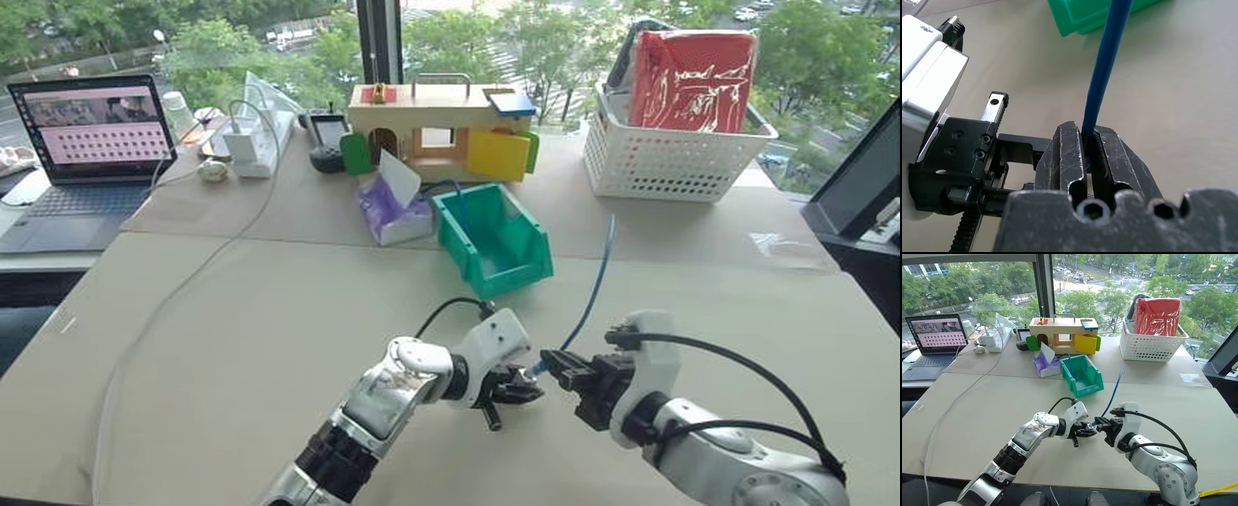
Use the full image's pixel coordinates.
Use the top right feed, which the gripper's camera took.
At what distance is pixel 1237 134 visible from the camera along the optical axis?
131 millimetres

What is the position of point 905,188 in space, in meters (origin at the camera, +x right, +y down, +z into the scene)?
(-0.076, 0.029, 0.104)

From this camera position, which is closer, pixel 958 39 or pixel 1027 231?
pixel 1027 231

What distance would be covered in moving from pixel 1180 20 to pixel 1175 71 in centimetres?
5.3

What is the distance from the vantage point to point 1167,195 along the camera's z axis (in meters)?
0.13

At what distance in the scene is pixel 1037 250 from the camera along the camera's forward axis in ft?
0.14

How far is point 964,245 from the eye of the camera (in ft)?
0.36

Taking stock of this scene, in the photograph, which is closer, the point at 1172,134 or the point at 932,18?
the point at 1172,134

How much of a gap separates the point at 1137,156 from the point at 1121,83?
0.12 meters

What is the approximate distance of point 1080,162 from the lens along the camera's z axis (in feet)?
0.23

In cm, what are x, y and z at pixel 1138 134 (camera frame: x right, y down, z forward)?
(4.6, 0.6, 15.6)

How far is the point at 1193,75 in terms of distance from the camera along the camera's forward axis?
0.527 feet

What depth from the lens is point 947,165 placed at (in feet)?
0.35

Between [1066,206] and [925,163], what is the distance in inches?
3.30

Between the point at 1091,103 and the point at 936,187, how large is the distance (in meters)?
0.09

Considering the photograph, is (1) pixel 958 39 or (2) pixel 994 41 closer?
(1) pixel 958 39

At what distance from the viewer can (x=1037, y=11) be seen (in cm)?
28.6
